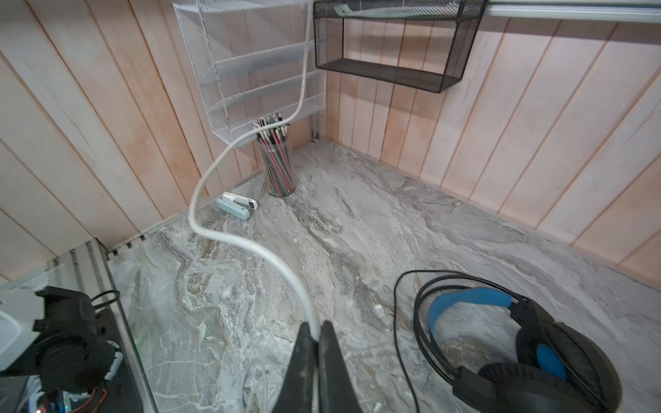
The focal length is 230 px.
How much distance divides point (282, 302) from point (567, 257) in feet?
1.890

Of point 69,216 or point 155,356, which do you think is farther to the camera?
point 69,216

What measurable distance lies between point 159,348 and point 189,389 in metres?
0.088

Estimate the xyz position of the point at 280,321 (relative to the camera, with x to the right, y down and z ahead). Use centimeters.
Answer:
(-5.9, 19.5, 40.1)

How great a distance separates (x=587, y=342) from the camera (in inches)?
10.84

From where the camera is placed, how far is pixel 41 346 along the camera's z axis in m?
0.258

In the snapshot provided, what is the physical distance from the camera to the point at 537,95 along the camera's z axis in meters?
0.451

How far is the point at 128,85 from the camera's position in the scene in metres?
0.489

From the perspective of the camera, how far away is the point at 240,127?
54.6cm

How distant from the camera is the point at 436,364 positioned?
0.338 m

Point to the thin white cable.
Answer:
(229, 237)

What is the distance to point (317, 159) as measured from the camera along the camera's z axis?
30.21 inches

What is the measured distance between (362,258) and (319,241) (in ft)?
0.326

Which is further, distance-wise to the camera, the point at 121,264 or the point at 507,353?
the point at 121,264

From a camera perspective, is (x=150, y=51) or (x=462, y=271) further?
(x=150, y=51)

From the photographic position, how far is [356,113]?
76.6 centimetres

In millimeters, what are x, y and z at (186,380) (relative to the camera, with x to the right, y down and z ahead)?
(-191, 252, 348)

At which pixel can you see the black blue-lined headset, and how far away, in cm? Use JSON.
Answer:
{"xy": [536, 350], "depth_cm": 31.8}

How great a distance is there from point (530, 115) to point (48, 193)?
99.5 centimetres
